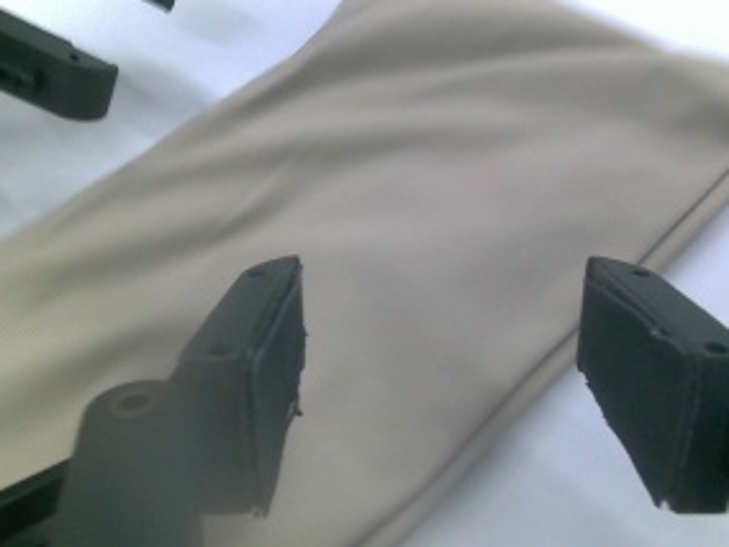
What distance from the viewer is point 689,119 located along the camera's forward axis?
192 mm

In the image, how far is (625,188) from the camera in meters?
0.182

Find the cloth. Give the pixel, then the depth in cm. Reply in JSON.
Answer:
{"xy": [365, 247], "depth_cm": 18.2}

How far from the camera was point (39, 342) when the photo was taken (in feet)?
0.613

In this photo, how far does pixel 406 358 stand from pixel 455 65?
128 mm

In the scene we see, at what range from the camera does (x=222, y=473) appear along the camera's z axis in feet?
0.231

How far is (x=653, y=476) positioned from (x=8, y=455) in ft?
0.571

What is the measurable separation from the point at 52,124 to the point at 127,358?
0.442ft

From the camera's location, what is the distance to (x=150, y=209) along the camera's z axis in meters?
0.211

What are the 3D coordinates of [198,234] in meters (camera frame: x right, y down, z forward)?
(-0.059, -0.014, 0.202)

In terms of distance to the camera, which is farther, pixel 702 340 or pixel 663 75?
pixel 663 75

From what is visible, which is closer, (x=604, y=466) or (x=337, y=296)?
(x=604, y=466)

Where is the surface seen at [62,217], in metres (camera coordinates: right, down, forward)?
(-0.114, -0.022, 0.217)

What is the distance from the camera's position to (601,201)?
0.179 meters

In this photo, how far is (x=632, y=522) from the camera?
0.131m

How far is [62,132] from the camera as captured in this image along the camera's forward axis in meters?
0.249

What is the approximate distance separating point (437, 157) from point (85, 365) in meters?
0.136

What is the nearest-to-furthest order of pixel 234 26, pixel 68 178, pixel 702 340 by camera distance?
pixel 702 340 < pixel 68 178 < pixel 234 26
